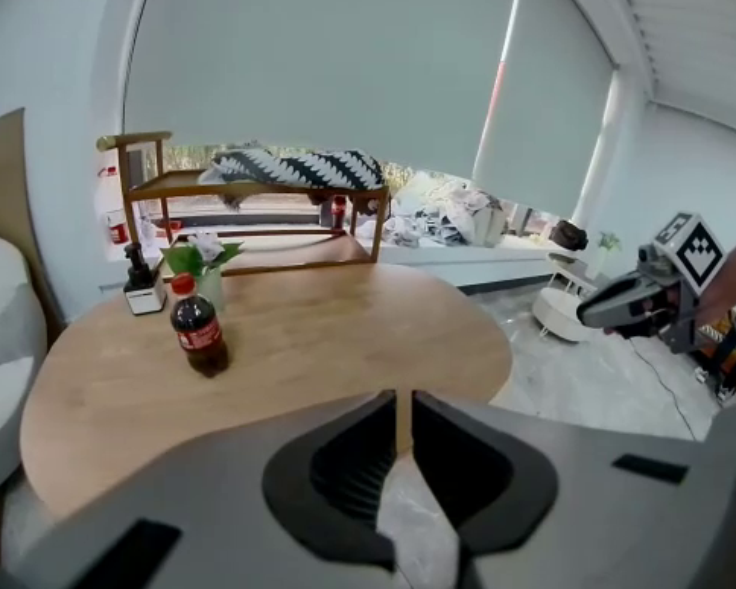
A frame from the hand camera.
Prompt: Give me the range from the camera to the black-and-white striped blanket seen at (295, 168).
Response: 0.472 metres

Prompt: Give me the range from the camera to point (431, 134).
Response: 0.986 metres

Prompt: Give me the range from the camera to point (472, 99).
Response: 0.916 metres

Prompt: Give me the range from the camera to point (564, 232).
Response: 1.739 metres

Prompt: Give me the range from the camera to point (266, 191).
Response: 0.499 metres

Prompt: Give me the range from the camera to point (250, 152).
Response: 0.470 metres

